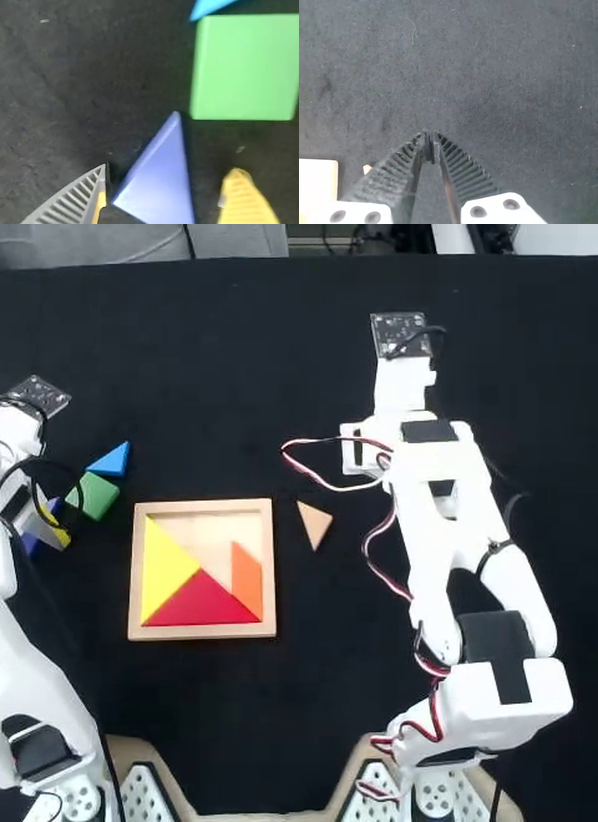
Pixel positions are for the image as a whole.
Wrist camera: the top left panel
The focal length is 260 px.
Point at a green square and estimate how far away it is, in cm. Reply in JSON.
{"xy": [245, 67], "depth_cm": 8.6}
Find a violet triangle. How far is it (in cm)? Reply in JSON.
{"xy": [162, 190], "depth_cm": 10.6}
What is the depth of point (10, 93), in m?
0.10
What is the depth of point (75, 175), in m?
0.11
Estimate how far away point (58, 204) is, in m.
0.10
